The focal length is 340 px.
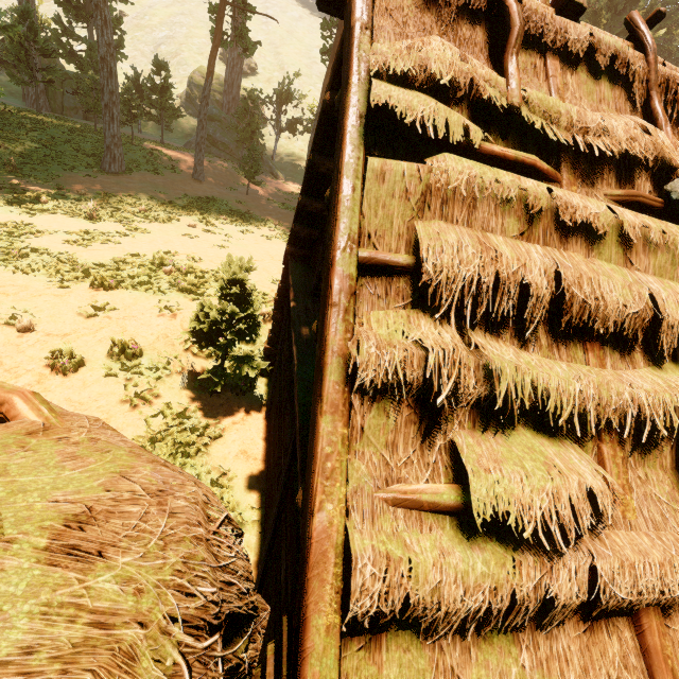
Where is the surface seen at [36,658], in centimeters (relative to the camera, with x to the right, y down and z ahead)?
(-77, 81, 86)

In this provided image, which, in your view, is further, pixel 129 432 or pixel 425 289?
pixel 129 432

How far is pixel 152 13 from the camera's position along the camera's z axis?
5584 centimetres

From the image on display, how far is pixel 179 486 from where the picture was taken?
1.60 m

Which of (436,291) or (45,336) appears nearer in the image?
(436,291)

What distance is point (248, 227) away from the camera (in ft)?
71.8

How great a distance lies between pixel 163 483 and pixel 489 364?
1964 millimetres

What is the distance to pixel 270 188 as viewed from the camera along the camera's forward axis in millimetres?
31422

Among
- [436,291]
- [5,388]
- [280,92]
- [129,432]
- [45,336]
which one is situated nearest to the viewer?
[5,388]

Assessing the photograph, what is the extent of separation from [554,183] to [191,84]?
5217 cm

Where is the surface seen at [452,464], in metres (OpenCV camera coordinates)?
(0.70, 0.77, 2.10)

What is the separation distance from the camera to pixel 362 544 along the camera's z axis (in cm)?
169

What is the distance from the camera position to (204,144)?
23797 millimetres

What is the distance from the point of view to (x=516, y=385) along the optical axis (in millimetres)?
2234

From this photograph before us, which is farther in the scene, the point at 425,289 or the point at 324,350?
the point at 425,289

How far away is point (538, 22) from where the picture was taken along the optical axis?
3.39 meters

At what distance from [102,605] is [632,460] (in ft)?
10.7

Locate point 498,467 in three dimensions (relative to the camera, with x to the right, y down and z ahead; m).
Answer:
(0.92, 0.74, 1.96)

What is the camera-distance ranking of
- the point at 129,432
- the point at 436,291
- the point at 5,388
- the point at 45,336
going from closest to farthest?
the point at 5,388 → the point at 436,291 → the point at 129,432 → the point at 45,336

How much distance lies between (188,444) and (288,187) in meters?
32.5

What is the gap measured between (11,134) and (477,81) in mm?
27895

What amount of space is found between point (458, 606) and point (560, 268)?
2324mm

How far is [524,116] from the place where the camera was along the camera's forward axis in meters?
2.96
